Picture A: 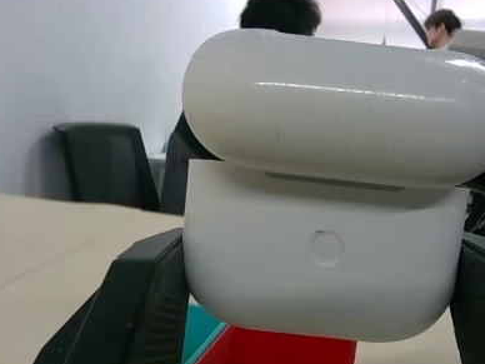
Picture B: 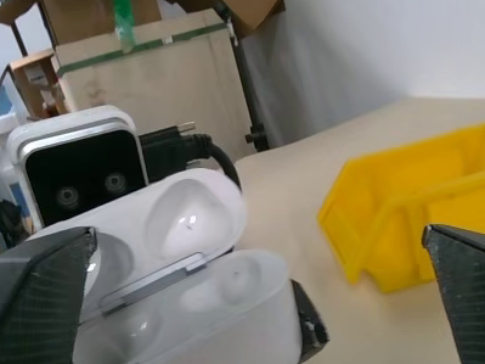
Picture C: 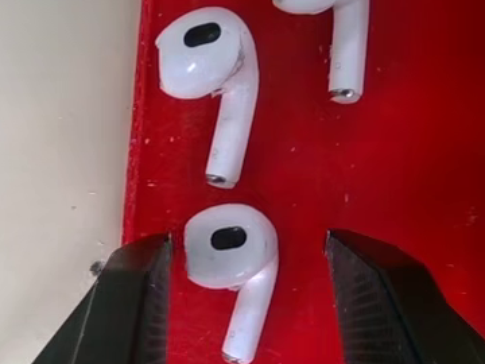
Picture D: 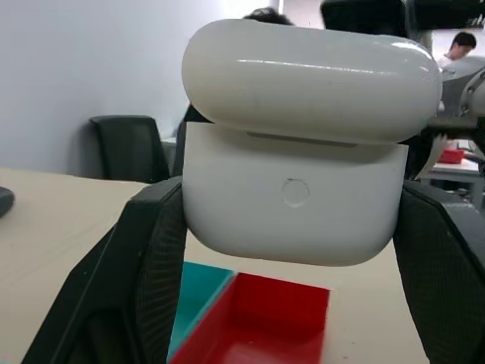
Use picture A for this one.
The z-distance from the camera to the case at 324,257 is 85 mm.
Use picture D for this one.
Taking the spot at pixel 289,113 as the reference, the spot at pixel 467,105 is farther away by 170 mm.
